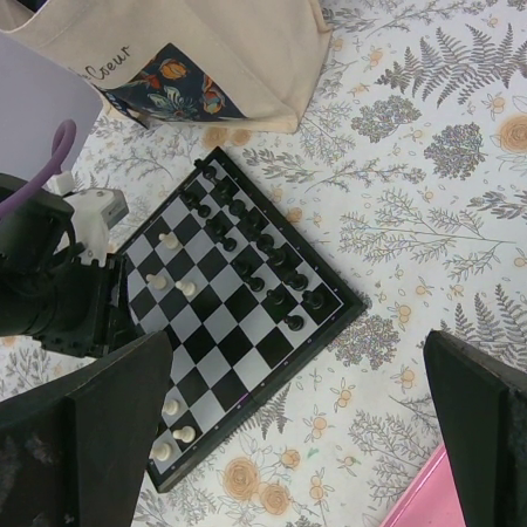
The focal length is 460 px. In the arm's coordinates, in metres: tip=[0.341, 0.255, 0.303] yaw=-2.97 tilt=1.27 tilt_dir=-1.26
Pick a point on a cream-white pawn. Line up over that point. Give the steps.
Cream-white pawn: pixel (158, 281)
Going straight down, the gripper lands at: (437, 417)
Offset right in the picture ≈ -0.294 m
Offset up in the picture ≈ 0.166 m
Picture right, in the arm's axes = (cos(yaw), sin(yaw)) = (cos(-2.97), sin(-2.97)) = (-0.985, -0.171)
Picture up, in the arm's axes = (-sin(yaw), cos(yaw)) = (0.171, -0.985)
Move = offset right × picture right + offset up × picture up = -0.294 × (-0.985, -0.171) + 0.166 × (0.171, -0.985) = (0.318, -0.113) m
New position = tip + move = (0.341, 0.255) + (0.318, -0.113) = (0.659, 0.142) m
Length of the move = √(0.318² + (-0.113)²) = 0.337 m
Already lined up (within 0.02 m)? 0.337 ≥ 0.02, so no
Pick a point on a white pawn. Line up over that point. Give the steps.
White pawn: pixel (186, 433)
Going straight down, the gripper lands at: (437, 417)
Offset right in the picture ≈ -0.245 m
Offset up in the picture ≈ -0.006 m
Picture right, in the arm's axes = (cos(yaw), sin(yaw)) = (cos(-2.97), sin(-2.97)) = (-0.985, -0.171)
Picture up, in the arm's axes = (-sin(yaw), cos(yaw)) = (0.171, -0.985)
Move = offset right × picture right + offset up × picture up = -0.245 × (-0.985, -0.171) + (-0.006) × (0.171, -0.985) = (0.240, 0.048) m
New position = tip + move = (0.341, 0.255) + (0.240, 0.048) = (0.581, 0.303) m
Length of the move = √(0.240² + 0.048²) = 0.245 m
Already lined up (within 0.02 m)? 0.245 ≥ 0.02, so no
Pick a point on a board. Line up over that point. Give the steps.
Board: pixel (237, 350)
Going straight down, the gripper lands at: (437, 417)
Offset right in the picture ≈ -0.188 m
Offset up in the picture ≈ 0.073 m
Picture right, in the arm's axes = (cos(yaw), sin(yaw)) = (cos(-2.97), sin(-2.97)) = (-0.985, -0.171)
Picture up, in the arm's axes = (-sin(yaw), cos(yaw)) = (0.171, -0.985)
Move = offset right × picture right + offset up × picture up = -0.188 × (-0.985, -0.171) + 0.073 × (0.171, -0.985) = (0.198, -0.040) m
New position = tip + move = (0.341, 0.255) + (0.198, -0.040) = (0.539, 0.215) m
Length of the move = √(0.198² + (-0.040)²) = 0.202 m
Already lined up (within 0.02 m)? 0.202 ≥ 0.02, so no
